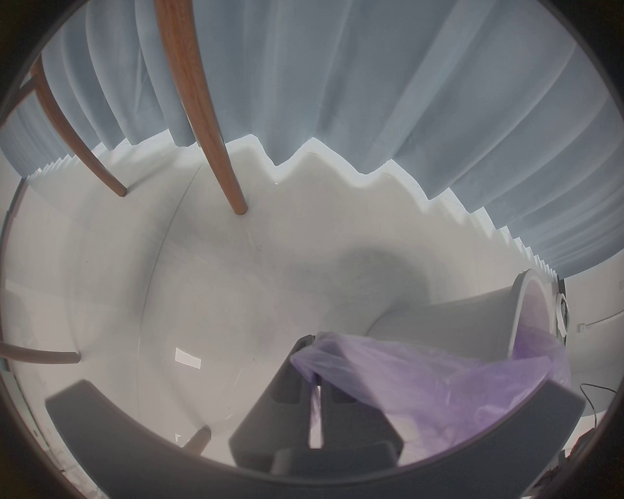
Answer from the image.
<question>Where along the depth axis is point [194, 242], counting from the camera in millimetres? Digits only.</question>
<answer>269</answer>
<question>What's the depth to point [161, 304] in millimetres? Digits only.</question>
<answer>223</answer>
<question>Guess how far point [257, 135] is from the lens. (in millimetres) Digits only.</question>
<answer>334</answer>
<question>At what distance from the camera does point [337, 108] appear in millimetres? Digits only.</question>
<answer>278</answer>
<question>Please compare point [442, 265] and point [292, 320] and say which is nearer to the camera.</question>
<answer>point [292, 320]</answer>
